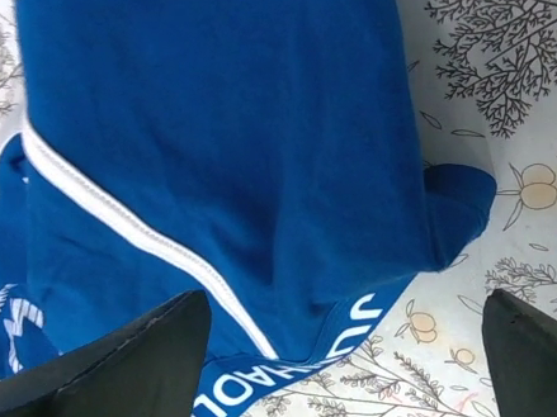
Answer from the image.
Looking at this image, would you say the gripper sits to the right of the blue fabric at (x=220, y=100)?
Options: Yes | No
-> Yes
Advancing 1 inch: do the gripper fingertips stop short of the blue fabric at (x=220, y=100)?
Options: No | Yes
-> Yes
